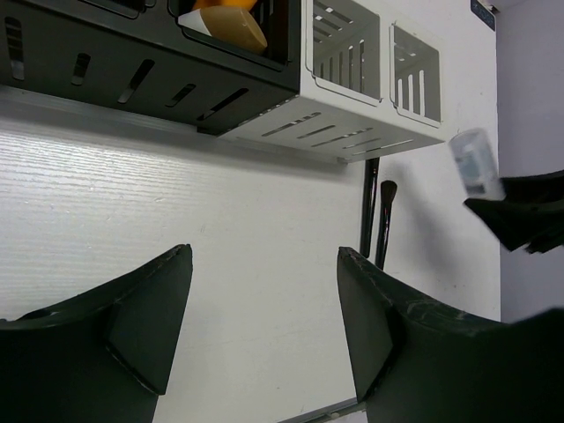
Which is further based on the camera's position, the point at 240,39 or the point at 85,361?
the point at 240,39

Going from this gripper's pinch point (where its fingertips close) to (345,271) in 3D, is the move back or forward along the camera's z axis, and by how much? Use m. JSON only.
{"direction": "back", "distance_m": 0.020}

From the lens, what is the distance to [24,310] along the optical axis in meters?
0.246

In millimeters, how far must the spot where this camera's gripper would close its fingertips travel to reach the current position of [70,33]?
143

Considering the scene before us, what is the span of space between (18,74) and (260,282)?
0.261 metres

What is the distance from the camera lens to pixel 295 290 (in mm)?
389

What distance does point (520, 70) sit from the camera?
73.3cm

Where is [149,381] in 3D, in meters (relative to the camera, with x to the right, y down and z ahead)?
(-0.037, 0.049, 0.102)

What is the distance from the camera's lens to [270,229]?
37.2 centimetres

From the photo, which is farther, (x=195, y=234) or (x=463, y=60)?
(x=463, y=60)

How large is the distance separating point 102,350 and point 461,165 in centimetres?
44.4

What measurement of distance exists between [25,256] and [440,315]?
0.277 meters

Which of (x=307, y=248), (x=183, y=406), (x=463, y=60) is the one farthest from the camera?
(x=463, y=60)

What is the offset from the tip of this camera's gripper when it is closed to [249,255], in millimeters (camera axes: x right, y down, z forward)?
(-21, 25, 207)

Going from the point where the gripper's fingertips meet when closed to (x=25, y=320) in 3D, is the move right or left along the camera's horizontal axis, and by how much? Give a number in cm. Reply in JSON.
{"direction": "left", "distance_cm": 4.7}

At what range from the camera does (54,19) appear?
157mm

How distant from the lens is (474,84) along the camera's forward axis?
2.185 feet

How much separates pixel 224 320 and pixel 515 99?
78.0cm

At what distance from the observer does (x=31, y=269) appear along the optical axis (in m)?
0.249

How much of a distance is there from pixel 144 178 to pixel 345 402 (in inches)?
13.99

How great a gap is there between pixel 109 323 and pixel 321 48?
32.7 centimetres

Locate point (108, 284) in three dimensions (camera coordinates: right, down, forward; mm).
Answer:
(-48, 20, 99)

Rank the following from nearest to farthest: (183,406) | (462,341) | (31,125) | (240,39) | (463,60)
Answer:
(462,341), (240,39), (31,125), (183,406), (463,60)

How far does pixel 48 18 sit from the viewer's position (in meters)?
0.155

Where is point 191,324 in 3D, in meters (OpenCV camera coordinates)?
(-0.077, 0.101, 0.318)

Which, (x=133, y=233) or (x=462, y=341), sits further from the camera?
(x=133, y=233)

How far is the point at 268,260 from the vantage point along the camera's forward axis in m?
0.369
